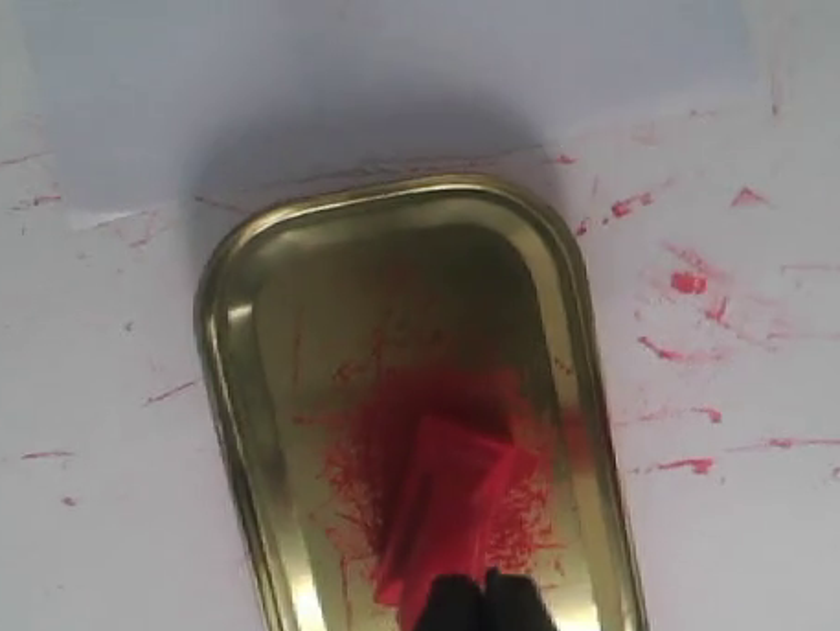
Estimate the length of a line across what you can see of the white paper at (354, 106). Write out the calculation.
Real span ≈ 13.2 cm
Endpoints: (45, 106), (646, 106)
Span in pixels = 646 − 45 = 601 px
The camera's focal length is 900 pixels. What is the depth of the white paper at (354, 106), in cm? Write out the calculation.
Distance = focal length × real span ÷ span in pixels = 900 × 13.2 ÷ 601 = 19.8 cm
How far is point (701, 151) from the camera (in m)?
0.20
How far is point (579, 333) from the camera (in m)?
0.20
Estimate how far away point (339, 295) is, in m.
0.20
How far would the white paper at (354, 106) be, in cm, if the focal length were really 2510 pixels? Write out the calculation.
Distance = focal length × real span ÷ span in pixels = 2510 × 13.2 ÷ 601 = 55.1 cm
